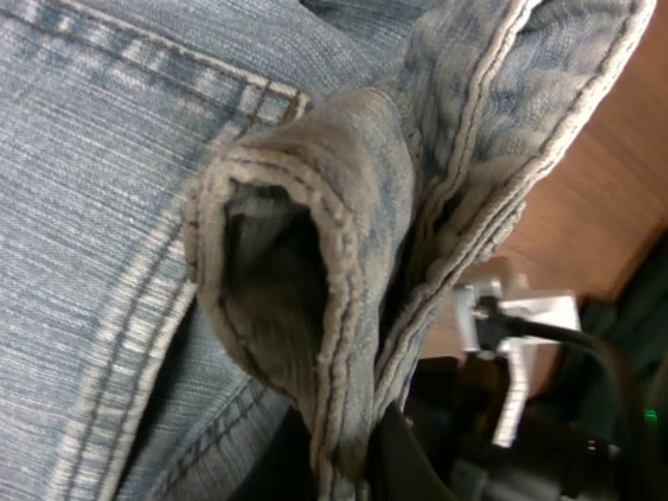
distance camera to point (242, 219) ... 3 inches.
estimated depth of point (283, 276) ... 4 inches.
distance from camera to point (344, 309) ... 3 inches.
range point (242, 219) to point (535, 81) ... 3 inches.
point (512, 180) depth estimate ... 4 inches.
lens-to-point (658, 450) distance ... 7 inches.
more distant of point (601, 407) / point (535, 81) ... Point (601, 407).
